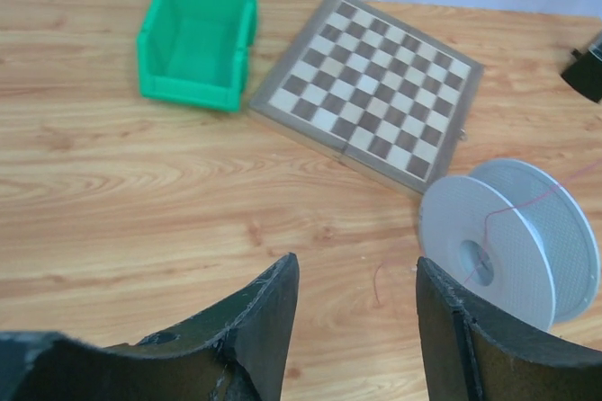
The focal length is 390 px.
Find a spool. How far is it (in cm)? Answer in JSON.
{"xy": [536, 279], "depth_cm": 34.7}
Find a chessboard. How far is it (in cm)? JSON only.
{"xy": [367, 90], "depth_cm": 57.8}
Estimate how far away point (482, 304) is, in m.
0.100
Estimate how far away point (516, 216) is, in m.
0.344
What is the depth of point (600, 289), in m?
0.576
